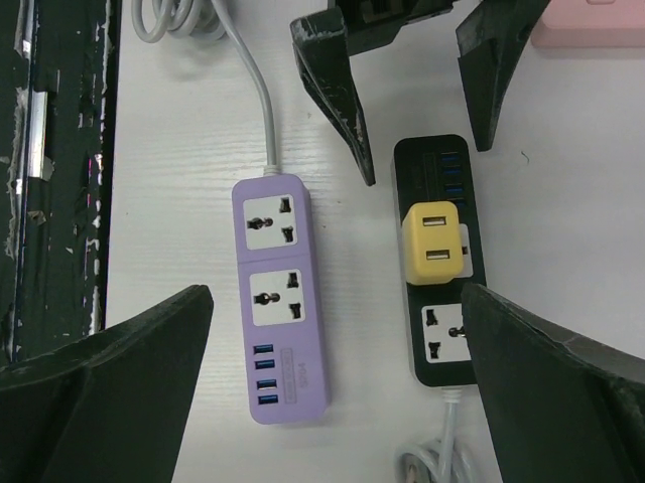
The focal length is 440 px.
Query: Which side of the gripper, from the camera's view, would a correct description put the pink plastic power strip at column 579, row 22 on, left or right?
Result: right
Query: To move the yellow plug at column 430, row 221 away from the middle of the image, do I slide it right or left?
Result: right
Query: If you packed items into a bag while scanning the picture left to right, would the black power strip at column 430, row 158 go in after the pink plastic power strip at column 579, row 22?
Result: no
Query: After a horizontal flip of the picture, which one should I tell a viewer is the leftmost, the purple power strip at column 273, row 230 or the yellow plug at column 430, row 221?
Result: the yellow plug
